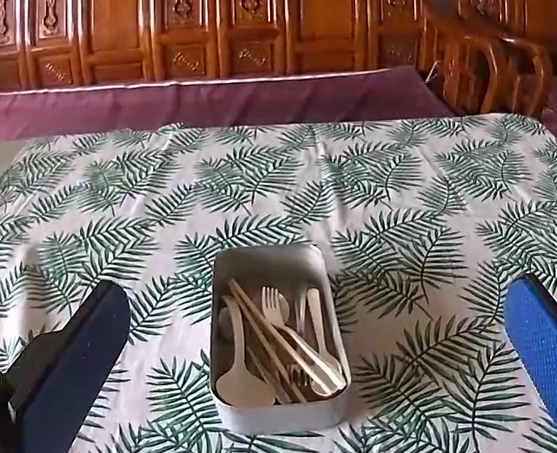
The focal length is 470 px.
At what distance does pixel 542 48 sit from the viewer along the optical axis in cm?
94.3

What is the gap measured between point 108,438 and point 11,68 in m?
1.524

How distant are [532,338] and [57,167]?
854 millimetres

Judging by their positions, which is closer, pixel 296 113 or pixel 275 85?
pixel 296 113

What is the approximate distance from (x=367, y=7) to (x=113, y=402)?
1375 millimetres

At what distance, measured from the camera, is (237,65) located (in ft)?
4.811

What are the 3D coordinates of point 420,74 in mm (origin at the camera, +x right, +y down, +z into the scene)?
(469, -495, 1440)

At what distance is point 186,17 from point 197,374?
126.4cm

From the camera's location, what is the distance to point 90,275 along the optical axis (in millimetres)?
579

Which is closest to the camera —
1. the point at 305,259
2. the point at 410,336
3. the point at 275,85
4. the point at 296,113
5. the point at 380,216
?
the point at 410,336

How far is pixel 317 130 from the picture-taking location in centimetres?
88.9

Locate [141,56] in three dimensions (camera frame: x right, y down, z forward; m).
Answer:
(-0.470, -0.551, 1.447)

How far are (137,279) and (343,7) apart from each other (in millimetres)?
1184

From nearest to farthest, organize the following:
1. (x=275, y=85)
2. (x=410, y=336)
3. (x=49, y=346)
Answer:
(x=49, y=346), (x=410, y=336), (x=275, y=85)

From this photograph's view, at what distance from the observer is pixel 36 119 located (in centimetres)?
124.7

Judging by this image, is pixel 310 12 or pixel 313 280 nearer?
pixel 313 280

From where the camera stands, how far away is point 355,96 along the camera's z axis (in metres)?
1.291

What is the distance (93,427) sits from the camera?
407mm

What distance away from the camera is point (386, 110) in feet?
3.995

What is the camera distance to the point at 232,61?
1461 millimetres

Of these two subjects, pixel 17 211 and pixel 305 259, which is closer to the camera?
pixel 305 259

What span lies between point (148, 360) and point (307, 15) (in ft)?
4.119

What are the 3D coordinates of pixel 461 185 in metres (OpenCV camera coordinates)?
(0.297, -0.062, 0.721)
